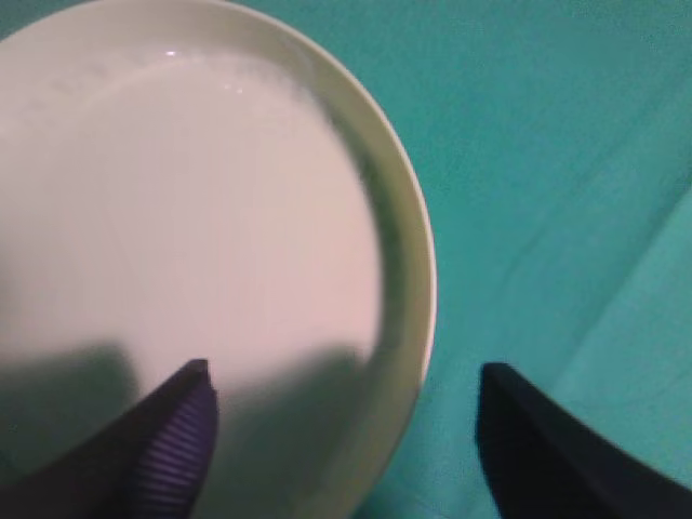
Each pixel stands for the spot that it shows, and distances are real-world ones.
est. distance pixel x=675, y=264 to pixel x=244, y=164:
15.4 centimeters
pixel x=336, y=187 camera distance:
18.1 centimeters
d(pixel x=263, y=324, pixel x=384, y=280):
4.3 centimeters
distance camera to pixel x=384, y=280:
17.5 centimeters
